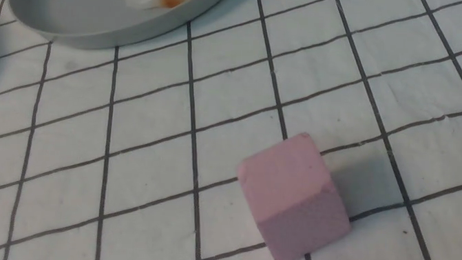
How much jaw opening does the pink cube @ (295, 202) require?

3.3 centimetres.

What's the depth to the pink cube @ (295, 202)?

24.2 centimetres.

